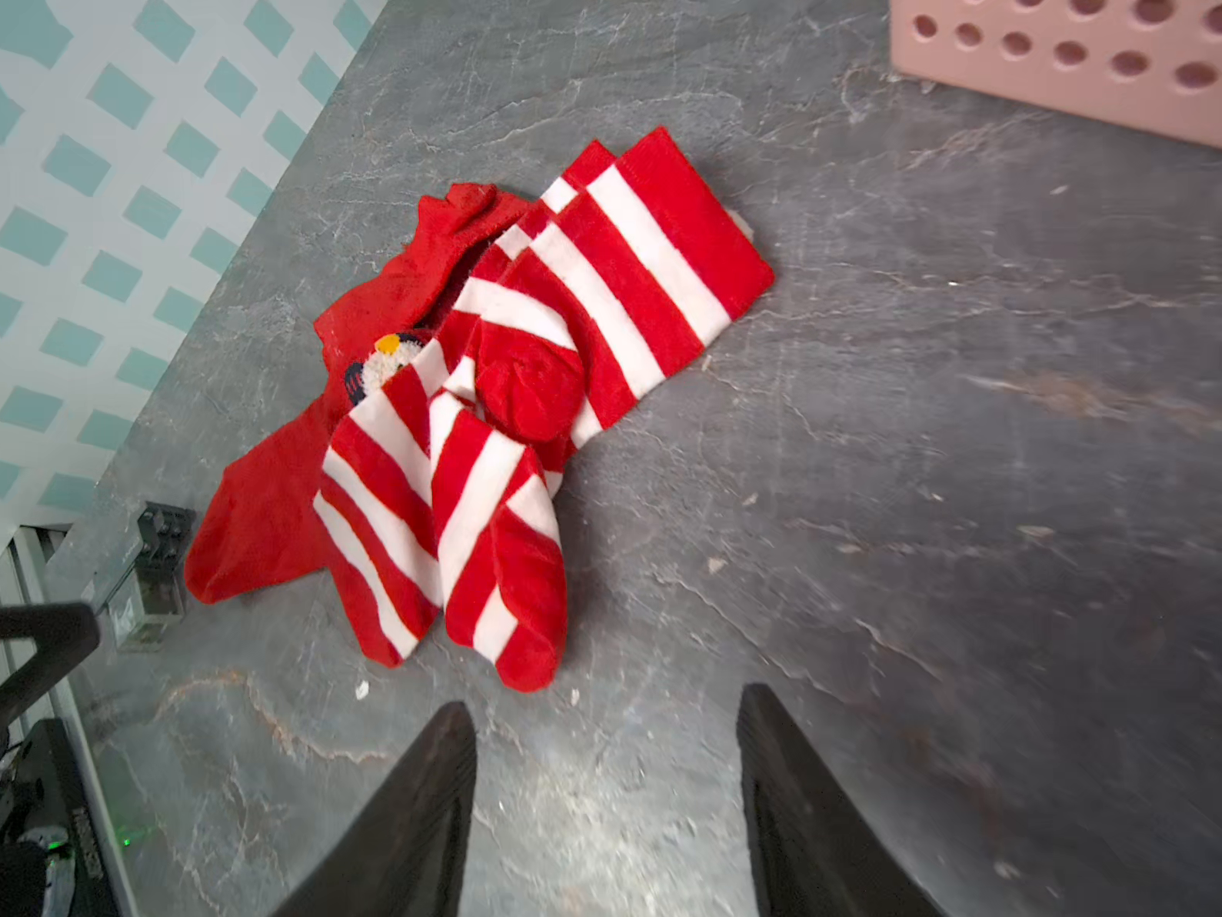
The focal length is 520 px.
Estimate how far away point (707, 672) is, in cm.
17.1
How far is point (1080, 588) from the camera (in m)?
0.137
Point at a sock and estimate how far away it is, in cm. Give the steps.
Location: (264, 543)
Edges: (230, 596), (462, 183)
Size in pixels = √((462 - 230)² + (596 - 183)²) = 474 px
Physical size ≈ 24.5 cm
Distance from the camera = focal length × physical size / size in pixels = 520 × 24.5 / 474 = 26.9 cm
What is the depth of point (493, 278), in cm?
23.1
